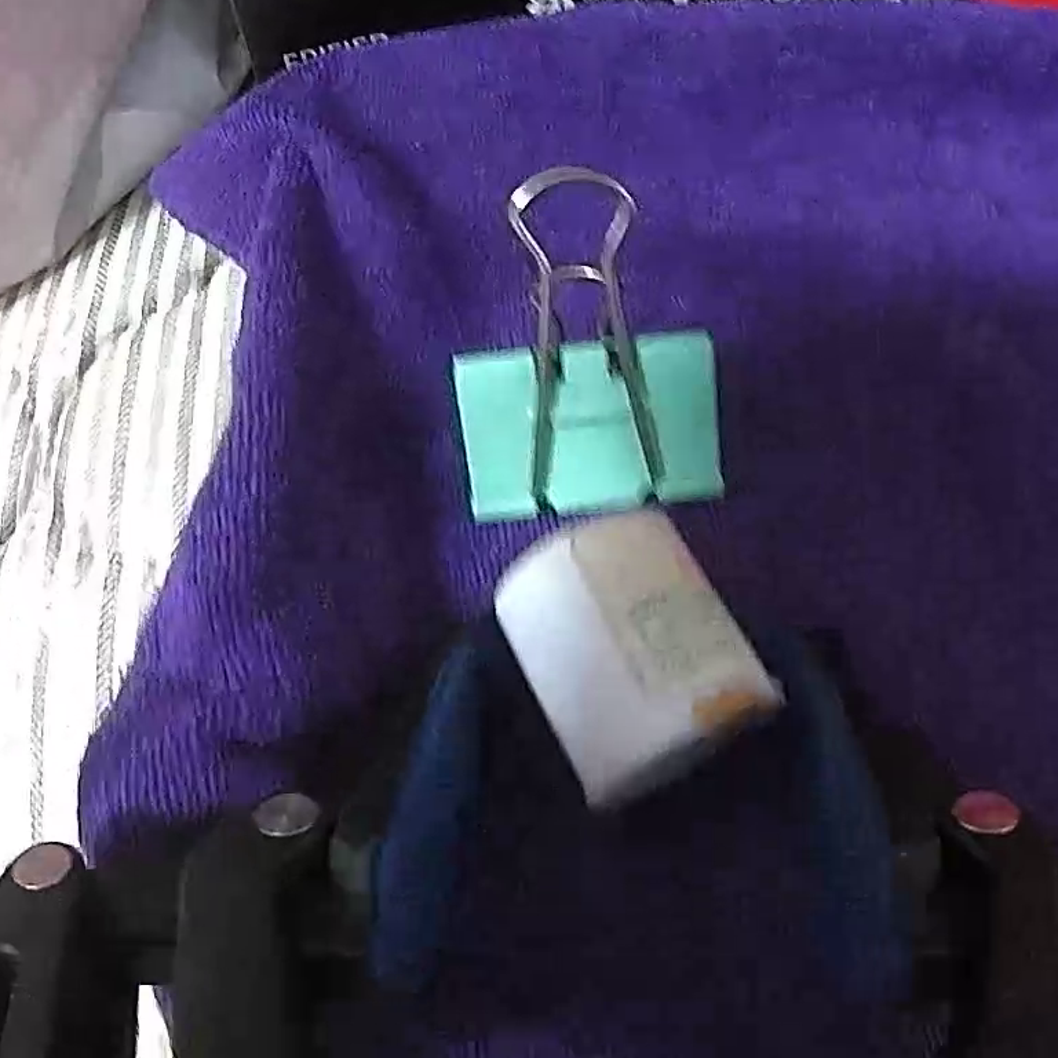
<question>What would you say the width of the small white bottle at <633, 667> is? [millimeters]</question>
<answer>27mm</answer>
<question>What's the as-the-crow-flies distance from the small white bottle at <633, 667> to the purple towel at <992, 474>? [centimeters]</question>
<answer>8.2cm</answer>
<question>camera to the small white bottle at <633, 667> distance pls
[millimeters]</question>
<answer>99mm</answer>
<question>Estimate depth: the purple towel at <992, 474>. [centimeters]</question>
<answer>14.4cm</answer>
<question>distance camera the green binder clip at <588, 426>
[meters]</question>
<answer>0.133m</answer>
